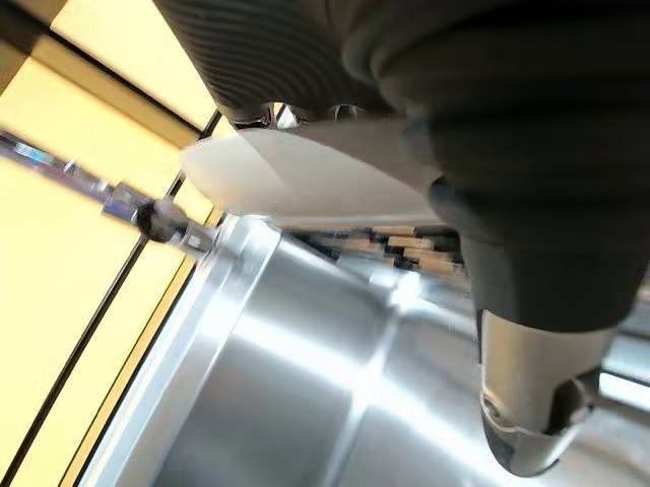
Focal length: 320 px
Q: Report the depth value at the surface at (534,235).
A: The surface at (534,235) sits about 0.052 metres away.
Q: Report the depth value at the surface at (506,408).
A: The surface at (506,408) sits about 0.080 metres away.
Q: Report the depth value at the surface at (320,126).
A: The surface at (320,126) sits about 0.092 metres away.
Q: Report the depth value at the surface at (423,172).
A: The surface at (423,172) sits about 0.084 metres away.
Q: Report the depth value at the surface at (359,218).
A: The surface at (359,218) sits about 0.101 metres away.
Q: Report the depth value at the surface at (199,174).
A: The surface at (199,174) sits about 0.138 metres away.
